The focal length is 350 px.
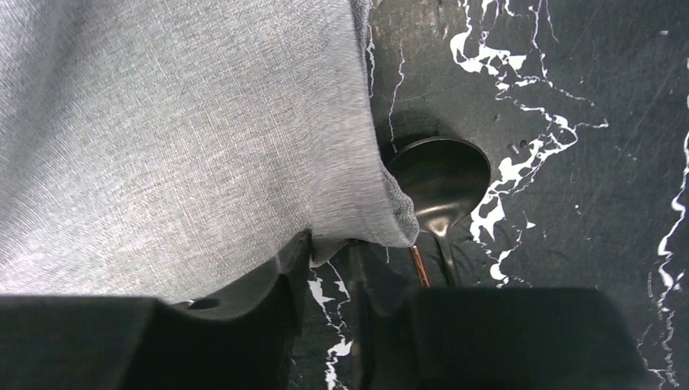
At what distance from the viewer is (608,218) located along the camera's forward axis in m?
0.165

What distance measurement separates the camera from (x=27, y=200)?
0.160 m

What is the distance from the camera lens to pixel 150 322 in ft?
0.116

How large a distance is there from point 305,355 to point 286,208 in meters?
0.091

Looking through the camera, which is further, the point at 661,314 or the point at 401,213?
the point at 661,314

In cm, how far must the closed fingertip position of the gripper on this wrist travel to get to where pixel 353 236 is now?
1.2

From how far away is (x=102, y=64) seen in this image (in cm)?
13.9

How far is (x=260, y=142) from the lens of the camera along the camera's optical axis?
15.1cm

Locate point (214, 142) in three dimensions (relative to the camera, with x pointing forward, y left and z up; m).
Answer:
(0.151, 0.056, 0.024)

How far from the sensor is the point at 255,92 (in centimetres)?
14.4

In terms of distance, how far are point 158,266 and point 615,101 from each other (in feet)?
0.723

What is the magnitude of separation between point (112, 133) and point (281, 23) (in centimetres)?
8.7

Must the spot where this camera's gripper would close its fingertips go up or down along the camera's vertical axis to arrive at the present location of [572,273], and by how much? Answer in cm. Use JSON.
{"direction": "down", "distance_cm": 2.0}

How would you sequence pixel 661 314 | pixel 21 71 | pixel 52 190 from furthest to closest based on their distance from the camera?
pixel 661 314 → pixel 52 190 → pixel 21 71

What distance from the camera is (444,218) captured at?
0.150 meters

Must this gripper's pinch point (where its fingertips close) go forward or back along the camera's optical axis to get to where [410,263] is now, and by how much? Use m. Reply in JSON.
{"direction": "forward", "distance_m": 0.026}

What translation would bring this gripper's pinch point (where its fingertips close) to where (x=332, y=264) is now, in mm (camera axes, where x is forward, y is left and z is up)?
(27, -2, -15)

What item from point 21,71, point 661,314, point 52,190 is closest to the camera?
point 21,71

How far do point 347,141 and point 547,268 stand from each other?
120 millimetres

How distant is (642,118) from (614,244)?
2.40 inches

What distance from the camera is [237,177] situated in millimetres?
157

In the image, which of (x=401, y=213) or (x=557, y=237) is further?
(x=557, y=237)

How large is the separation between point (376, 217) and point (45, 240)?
0.160m

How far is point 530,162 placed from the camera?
6.17 inches

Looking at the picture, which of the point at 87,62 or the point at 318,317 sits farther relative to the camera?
the point at 318,317

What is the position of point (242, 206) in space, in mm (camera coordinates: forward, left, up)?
(161, 47, -4)

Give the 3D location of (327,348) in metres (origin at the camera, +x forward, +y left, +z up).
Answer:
(0.195, 0.010, -0.083)
